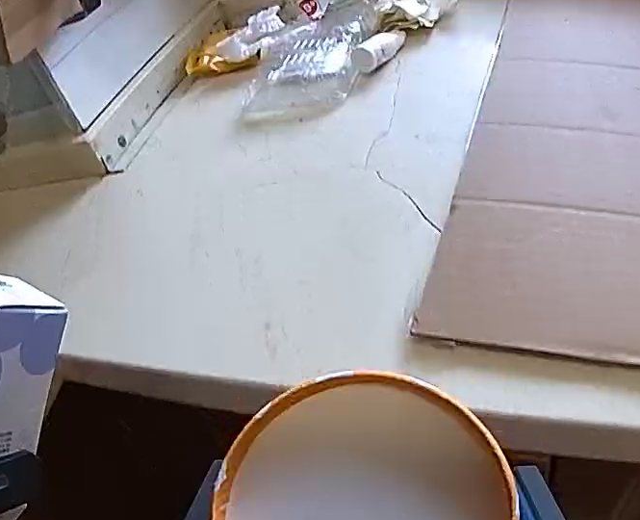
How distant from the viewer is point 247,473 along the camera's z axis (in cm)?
11.4

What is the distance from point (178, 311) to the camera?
0.428 metres

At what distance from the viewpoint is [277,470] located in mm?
113

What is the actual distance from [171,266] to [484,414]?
10.51 inches

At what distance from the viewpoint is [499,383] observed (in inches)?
12.61

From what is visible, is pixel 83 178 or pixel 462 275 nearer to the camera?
pixel 462 275

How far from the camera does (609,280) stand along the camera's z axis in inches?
13.19

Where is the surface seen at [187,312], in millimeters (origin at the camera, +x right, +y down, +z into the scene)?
(-96, 37, 424)

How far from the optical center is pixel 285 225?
0.452 meters

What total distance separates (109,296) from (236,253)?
4.45 inches

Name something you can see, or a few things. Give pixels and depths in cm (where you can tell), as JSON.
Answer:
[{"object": "flat cardboard sheet", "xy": [590, 187]}, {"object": "cream counter", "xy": [253, 216], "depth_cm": 47.0}]

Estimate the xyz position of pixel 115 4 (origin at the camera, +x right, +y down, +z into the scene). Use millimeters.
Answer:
(-229, -287, 593)

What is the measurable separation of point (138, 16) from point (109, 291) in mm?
351

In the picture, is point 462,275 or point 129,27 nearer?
point 462,275

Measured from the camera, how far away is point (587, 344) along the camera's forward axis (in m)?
0.318

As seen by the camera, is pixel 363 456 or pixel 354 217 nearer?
pixel 363 456

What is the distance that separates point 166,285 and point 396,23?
37.7 cm

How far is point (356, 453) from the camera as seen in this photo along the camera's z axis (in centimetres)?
11.2
